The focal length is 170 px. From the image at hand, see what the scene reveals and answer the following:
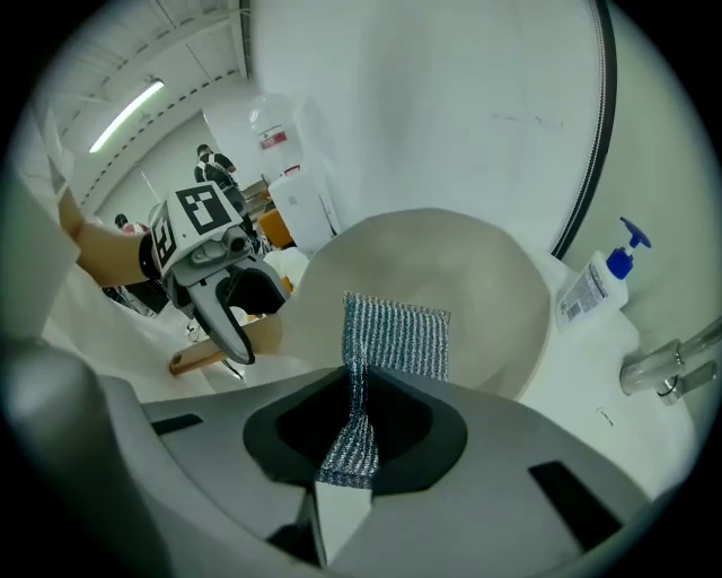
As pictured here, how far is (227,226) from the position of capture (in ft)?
0.515

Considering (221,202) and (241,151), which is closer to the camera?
(221,202)

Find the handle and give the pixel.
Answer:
(208, 357)

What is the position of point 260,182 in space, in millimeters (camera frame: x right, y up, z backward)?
(-1890, 1967, -2649)

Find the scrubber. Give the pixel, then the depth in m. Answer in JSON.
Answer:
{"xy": [389, 338], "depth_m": 0.121}

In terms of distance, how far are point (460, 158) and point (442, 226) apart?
0.532ft

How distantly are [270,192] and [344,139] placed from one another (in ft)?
1.932

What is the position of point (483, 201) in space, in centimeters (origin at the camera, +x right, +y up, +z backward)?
(24.4, 16.9, -27.4)

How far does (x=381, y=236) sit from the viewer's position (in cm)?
28.5

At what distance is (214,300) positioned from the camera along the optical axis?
0.456 ft

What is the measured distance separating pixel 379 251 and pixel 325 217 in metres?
1.001

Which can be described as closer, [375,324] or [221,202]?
[375,324]

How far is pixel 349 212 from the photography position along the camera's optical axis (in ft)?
3.436

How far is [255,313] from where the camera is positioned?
221 millimetres

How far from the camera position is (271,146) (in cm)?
74.9

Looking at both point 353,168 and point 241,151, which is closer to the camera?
point 353,168

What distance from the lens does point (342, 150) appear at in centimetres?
67.4

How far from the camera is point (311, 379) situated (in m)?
0.083

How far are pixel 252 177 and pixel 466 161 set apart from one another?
3.777m
